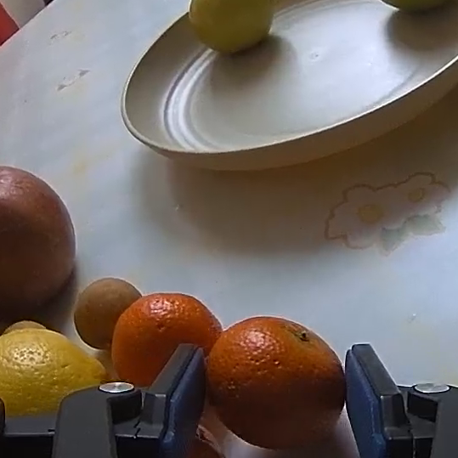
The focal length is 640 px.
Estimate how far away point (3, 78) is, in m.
0.515
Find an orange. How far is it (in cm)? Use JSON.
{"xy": [273, 379], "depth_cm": 13.2}
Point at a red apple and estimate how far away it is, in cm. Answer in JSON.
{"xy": [4, 236], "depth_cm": 23.6}
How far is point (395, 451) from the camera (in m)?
0.097
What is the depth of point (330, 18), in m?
0.344
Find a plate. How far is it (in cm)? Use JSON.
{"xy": [344, 68], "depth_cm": 30.4}
